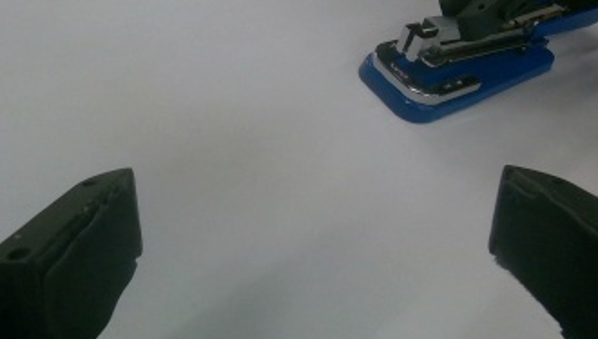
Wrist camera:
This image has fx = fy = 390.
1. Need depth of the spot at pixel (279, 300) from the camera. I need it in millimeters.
Around 149 millimeters.
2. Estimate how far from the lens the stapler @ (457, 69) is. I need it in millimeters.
Around 233 millimeters.
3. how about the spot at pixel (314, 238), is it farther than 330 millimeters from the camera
Nope.
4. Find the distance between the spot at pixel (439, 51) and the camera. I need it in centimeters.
Around 22 centimeters.
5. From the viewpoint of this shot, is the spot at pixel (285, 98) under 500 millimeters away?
Yep.
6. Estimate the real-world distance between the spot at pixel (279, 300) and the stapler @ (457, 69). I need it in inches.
Around 7 inches.
